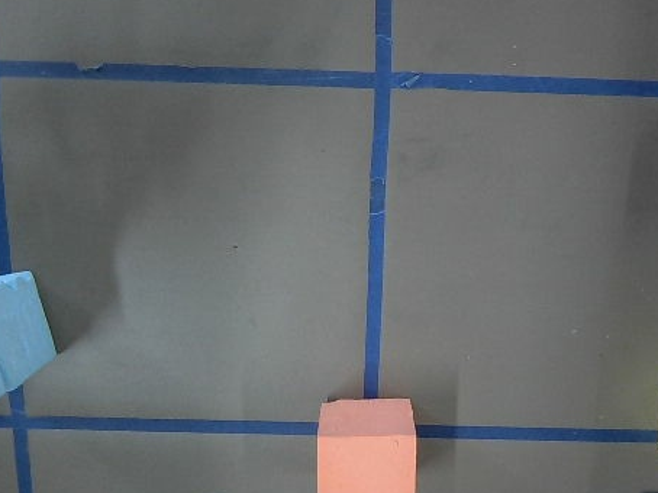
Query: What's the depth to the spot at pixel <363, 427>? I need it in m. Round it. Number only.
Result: 0.42
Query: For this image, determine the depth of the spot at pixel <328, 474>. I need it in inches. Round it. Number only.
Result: 16
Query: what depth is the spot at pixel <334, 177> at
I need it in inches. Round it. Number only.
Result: 17
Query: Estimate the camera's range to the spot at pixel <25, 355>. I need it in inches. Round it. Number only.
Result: 17
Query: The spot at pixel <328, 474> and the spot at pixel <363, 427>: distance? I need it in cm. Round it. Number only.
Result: 4
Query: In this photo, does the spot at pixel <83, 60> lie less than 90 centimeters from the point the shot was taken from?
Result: yep
